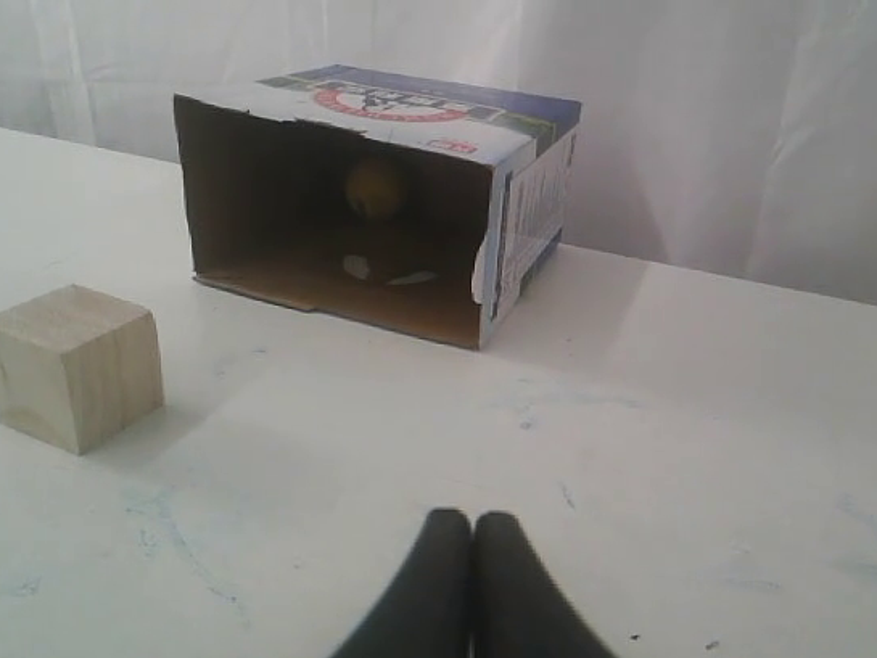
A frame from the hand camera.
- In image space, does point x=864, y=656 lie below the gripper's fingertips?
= yes
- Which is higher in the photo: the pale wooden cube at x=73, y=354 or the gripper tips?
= the pale wooden cube at x=73, y=354
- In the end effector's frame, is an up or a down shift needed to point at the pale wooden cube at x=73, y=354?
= down
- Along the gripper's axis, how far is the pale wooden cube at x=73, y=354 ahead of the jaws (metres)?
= 0.277
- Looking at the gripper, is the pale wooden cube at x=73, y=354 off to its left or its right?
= left
